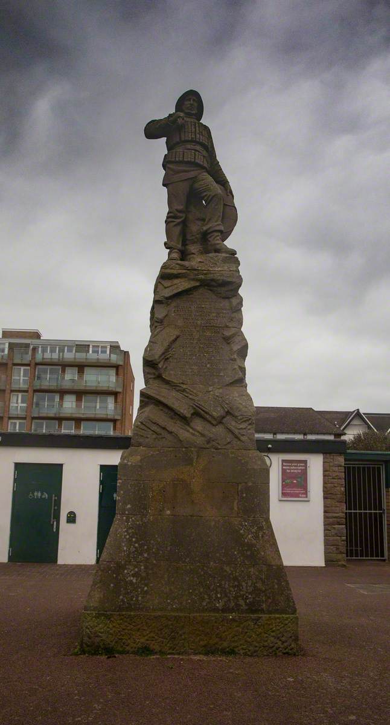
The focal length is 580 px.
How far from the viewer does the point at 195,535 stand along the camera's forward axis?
5398 millimetres

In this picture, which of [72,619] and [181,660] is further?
[72,619]

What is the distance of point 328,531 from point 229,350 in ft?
30.1

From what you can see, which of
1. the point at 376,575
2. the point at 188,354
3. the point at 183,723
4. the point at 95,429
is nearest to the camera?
the point at 183,723

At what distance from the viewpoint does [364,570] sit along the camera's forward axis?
519 inches

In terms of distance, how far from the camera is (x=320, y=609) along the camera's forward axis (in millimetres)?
7621

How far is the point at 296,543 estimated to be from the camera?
548 inches

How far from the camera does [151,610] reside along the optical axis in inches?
200

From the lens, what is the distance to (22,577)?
35.9ft

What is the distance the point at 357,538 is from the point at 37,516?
826 centimetres

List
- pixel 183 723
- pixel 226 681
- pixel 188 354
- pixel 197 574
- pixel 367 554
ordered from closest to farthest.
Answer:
1. pixel 183 723
2. pixel 226 681
3. pixel 197 574
4. pixel 188 354
5. pixel 367 554

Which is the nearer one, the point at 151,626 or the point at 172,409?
the point at 151,626

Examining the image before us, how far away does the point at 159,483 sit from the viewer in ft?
18.3

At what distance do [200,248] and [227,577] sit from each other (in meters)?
3.86

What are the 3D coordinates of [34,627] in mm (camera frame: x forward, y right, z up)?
(5977, -1642, -2712)

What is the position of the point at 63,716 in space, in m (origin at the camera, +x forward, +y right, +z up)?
(3.65, -0.82, -2.22)

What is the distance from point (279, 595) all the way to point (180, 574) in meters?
0.89

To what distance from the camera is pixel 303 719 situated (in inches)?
145

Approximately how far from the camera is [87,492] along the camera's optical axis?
13797mm

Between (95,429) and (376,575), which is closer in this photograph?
(376,575)

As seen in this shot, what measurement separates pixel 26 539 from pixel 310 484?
6823mm

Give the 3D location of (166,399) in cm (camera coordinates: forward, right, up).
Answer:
(598, -29, -38)

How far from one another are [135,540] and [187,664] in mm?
1144
